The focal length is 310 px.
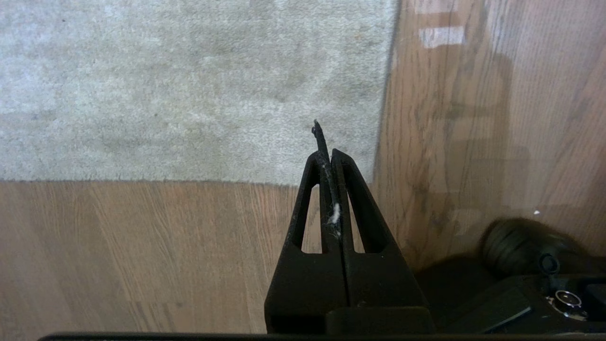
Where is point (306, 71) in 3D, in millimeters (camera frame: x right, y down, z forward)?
(6, -139, 419)

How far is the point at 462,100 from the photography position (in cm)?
44.3

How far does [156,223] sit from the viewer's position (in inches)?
21.59

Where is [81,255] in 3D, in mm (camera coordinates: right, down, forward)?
(-428, 162, 589)

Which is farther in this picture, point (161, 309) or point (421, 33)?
point (161, 309)

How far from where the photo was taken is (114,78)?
0.437m

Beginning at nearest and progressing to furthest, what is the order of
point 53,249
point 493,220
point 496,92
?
point 496,92 → point 493,220 → point 53,249

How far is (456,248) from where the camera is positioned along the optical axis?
550 millimetres

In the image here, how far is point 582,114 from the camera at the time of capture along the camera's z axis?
447 millimetres

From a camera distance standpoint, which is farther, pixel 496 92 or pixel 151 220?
pixel 151 220

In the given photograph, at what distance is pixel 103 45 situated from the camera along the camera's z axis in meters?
0.420

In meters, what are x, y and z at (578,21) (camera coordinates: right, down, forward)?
(0.363, -0.198, 0.398)

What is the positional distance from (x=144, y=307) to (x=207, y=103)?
0.468 meters

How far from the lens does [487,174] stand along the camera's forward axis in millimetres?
490

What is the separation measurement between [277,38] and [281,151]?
157 mm

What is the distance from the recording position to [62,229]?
566mm

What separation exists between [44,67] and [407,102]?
0.526m

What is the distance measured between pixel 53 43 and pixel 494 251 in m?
0.722

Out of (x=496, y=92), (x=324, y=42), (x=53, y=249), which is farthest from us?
(x=53, y=249)

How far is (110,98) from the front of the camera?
1.475ft

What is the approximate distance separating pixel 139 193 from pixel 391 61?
45.7 centimetres

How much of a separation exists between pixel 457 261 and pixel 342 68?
1.324 ft

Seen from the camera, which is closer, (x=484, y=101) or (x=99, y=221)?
(x=484, y=101)
